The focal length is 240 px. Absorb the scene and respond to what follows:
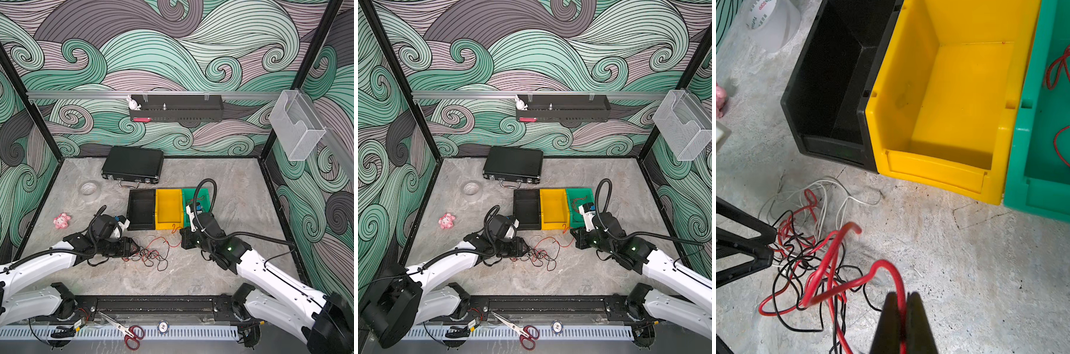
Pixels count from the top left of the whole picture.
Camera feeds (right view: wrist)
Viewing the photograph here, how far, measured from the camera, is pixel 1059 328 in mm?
179

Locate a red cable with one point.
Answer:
[833, 253]

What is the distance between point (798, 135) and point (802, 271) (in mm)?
151

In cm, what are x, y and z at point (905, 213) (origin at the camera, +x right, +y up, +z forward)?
(1.4, -3.6, 25.7)

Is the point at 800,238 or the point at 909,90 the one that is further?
the point at 800,238

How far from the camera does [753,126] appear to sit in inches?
16.56

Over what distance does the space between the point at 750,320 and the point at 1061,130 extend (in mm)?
398

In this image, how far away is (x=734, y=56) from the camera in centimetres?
52.1

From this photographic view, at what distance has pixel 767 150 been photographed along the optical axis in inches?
15.24

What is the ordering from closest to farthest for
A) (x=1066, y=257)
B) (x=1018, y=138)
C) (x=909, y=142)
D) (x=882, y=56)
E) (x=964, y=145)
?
(x=1018, y=138), (x=1066, y=257), (x=882, y=56), (x=964, y=145), (x=909, y=142)

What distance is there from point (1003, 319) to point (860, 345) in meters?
0.137

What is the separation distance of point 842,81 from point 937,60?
5.12 inches

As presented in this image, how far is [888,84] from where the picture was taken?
21.6 centimetres

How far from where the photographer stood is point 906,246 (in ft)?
0.812

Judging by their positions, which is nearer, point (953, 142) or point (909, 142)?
point (953, 142)

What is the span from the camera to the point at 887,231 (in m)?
0.261

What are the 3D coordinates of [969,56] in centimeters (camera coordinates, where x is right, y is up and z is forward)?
(8.7, 12.8, 26.6)

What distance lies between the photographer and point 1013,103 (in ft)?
0.513
